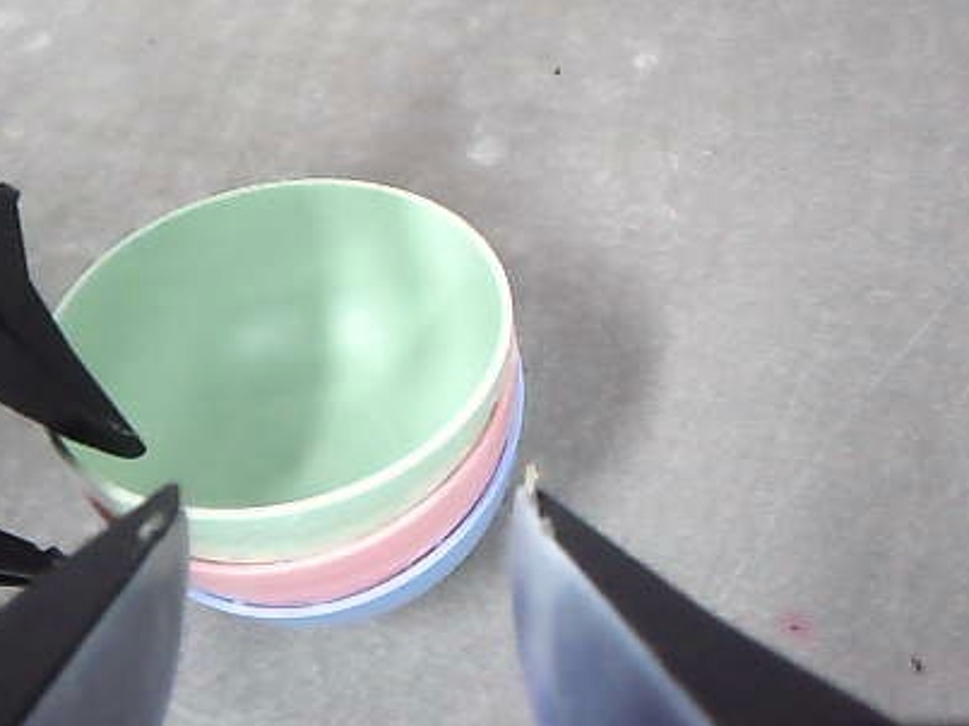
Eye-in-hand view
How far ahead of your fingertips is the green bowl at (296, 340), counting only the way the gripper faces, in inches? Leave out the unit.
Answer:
10.0
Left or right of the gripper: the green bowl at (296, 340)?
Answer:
left
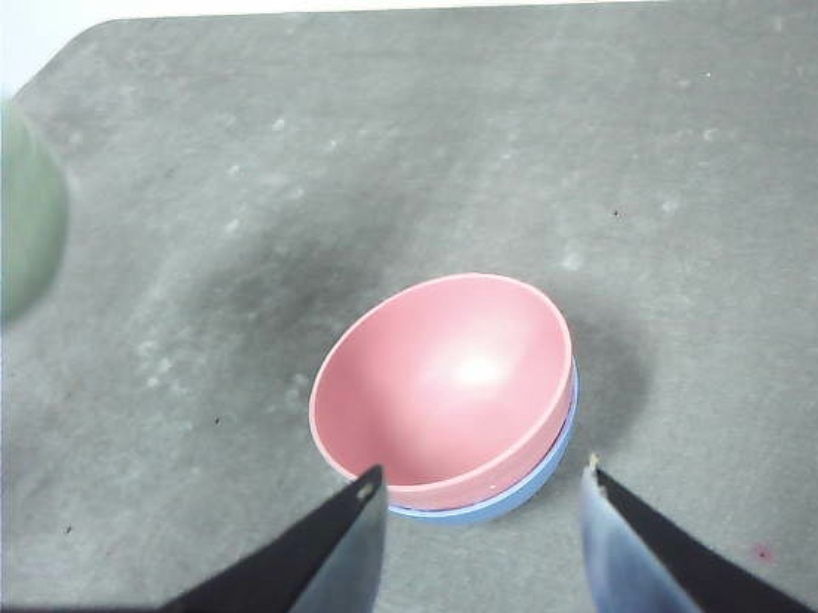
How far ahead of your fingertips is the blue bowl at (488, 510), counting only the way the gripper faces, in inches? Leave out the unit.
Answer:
6.6
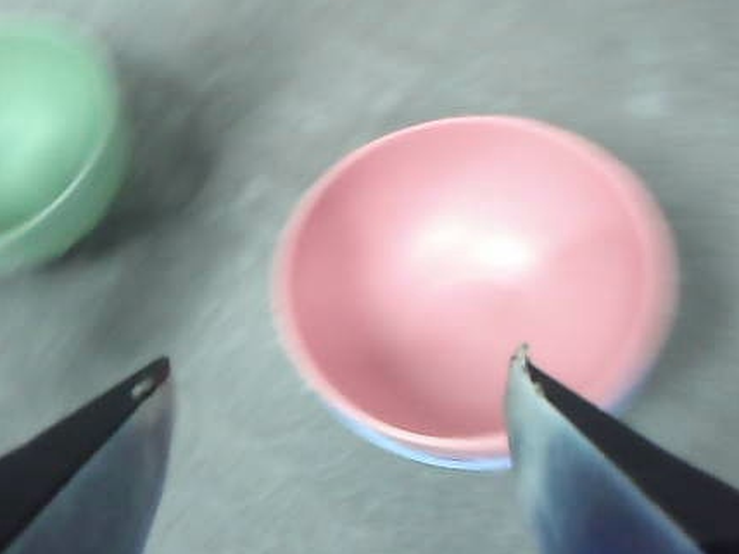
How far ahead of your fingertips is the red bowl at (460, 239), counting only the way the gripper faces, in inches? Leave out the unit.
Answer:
9.3
